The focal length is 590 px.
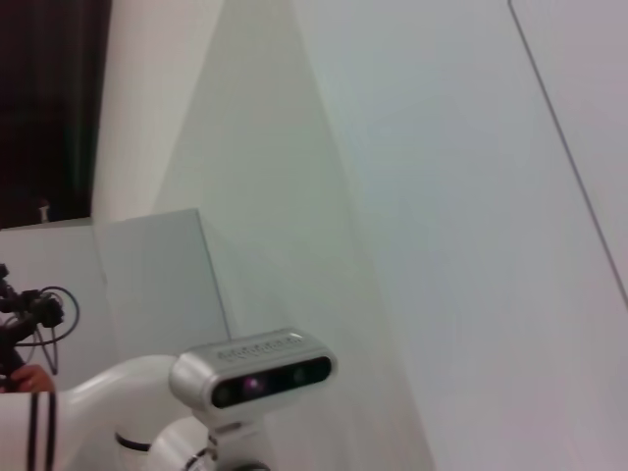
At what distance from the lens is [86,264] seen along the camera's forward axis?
1621 millimetres

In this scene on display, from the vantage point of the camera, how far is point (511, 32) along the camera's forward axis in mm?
537

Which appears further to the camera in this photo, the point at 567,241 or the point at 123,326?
the point at 123,326

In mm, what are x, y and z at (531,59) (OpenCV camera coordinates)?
(183, -155, 522)

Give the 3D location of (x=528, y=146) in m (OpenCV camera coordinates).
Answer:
(0.187, -0.082, 0.540)

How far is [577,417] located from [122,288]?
1.323 m

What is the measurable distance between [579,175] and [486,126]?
0.383 ft

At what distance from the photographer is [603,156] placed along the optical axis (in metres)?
0.474

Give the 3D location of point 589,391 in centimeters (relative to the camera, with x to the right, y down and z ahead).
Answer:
(23.3, 13.4, 52.1)

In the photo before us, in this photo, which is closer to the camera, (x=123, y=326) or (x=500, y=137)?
(x=500, y=137)

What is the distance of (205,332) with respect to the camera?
1621mm

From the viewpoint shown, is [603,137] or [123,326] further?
[123,326]

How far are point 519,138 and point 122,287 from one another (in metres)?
1.308

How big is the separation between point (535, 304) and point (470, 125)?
0.619 ft

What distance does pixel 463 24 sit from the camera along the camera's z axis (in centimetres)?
59.2

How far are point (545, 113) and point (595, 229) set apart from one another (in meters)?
0.109

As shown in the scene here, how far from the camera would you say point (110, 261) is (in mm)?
1625

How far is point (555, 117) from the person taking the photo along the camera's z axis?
0.508 metres

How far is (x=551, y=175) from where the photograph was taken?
0.521 meters

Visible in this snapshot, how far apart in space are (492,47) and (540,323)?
0.262m

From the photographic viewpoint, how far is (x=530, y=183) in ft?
1.784
